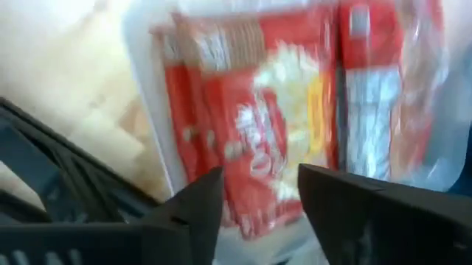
- Gripper pointing at the bags at (257, 110) with under 0.3 inches of offset from its axis? (Y/N)
- N
